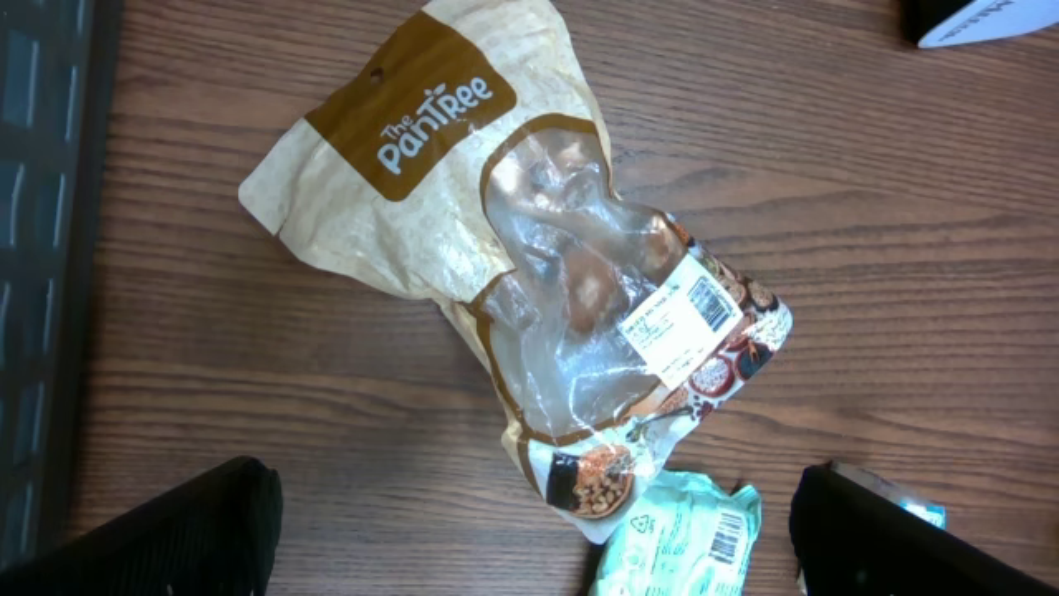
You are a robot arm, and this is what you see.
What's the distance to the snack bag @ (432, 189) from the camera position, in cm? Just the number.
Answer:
19.9
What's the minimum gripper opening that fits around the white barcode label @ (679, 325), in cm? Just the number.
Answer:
4.6
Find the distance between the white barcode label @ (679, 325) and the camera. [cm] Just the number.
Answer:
23.3
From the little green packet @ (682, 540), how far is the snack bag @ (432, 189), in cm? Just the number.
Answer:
20.0
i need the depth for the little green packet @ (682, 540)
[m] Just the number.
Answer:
0.258
